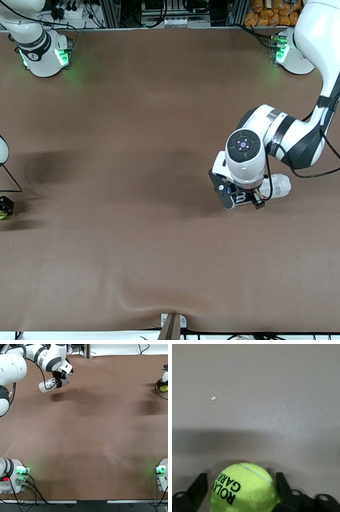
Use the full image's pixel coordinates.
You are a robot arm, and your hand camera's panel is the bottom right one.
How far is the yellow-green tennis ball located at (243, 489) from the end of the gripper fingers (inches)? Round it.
About 2 in.
